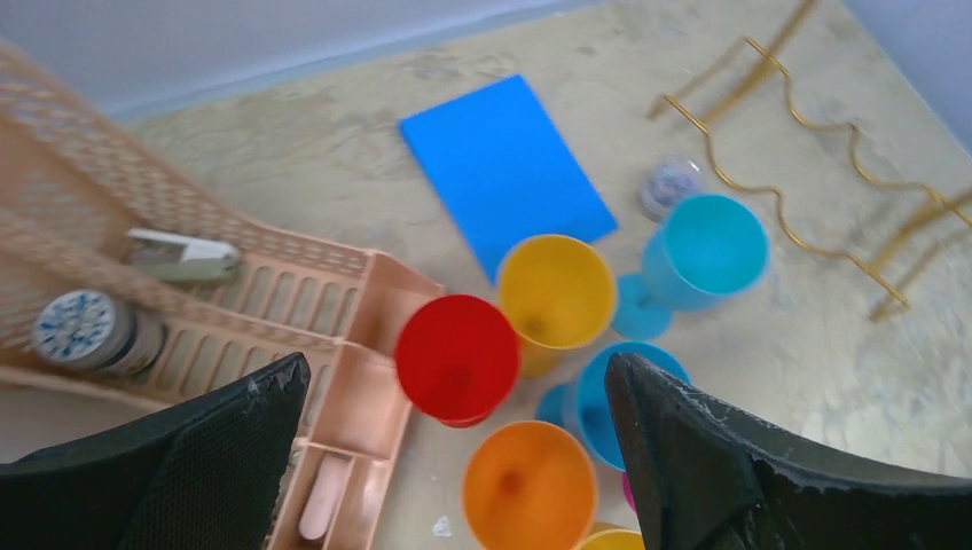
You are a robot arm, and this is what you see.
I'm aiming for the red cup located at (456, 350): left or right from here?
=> My answer: left.
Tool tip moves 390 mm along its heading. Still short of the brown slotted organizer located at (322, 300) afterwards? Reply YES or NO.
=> NO
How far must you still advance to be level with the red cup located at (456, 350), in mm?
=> Looks like 129 mm.
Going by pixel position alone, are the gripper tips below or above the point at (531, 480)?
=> In the photo, the gripper tips are above the point at (531, 480).
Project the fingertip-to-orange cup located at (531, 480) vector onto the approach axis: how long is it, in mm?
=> The orange cup located at (531, 480): 54 mm.
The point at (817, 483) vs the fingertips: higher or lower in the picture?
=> In the picture, the point at (817, 483) appears lower than the fingertips.
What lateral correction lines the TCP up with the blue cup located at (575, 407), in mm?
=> That's 61 mm to the right.
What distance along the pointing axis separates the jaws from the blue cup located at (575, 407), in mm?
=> Roughly 72 mm.
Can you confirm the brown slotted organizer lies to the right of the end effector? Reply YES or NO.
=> NO
